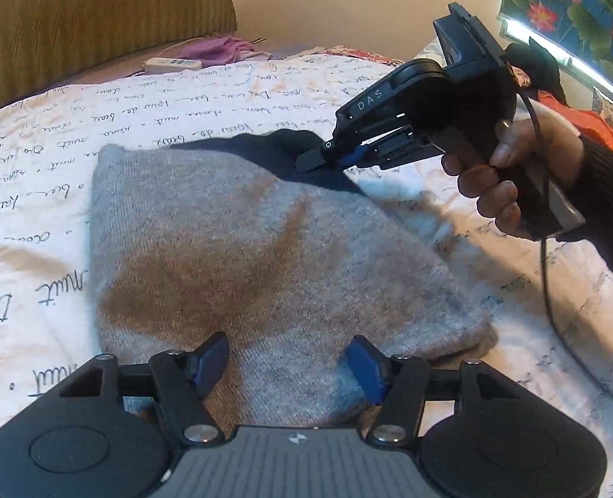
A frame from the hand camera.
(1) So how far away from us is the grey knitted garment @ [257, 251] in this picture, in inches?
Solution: 6.6 in
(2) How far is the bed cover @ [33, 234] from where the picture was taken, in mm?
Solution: 186 mm
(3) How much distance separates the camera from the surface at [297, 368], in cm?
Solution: 13.3 cm
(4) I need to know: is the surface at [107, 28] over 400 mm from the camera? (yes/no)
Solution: Yes
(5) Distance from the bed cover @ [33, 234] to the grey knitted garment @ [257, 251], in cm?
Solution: 19.1 cm
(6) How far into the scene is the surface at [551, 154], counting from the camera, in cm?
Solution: 16.2 cm
